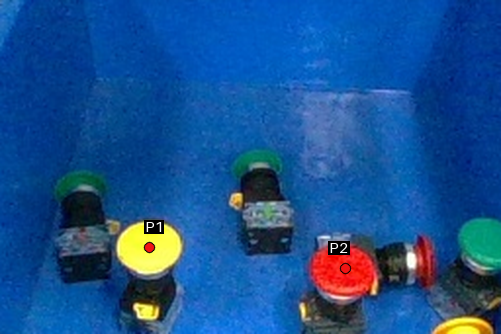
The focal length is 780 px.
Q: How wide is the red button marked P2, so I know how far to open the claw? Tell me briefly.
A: Approximately 4.1 cm.
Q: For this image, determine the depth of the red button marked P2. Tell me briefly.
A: It's roughly 46.6 cm from the lens.
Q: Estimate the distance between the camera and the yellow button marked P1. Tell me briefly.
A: The yellow button marked P1 sits about 47.4 cm away.
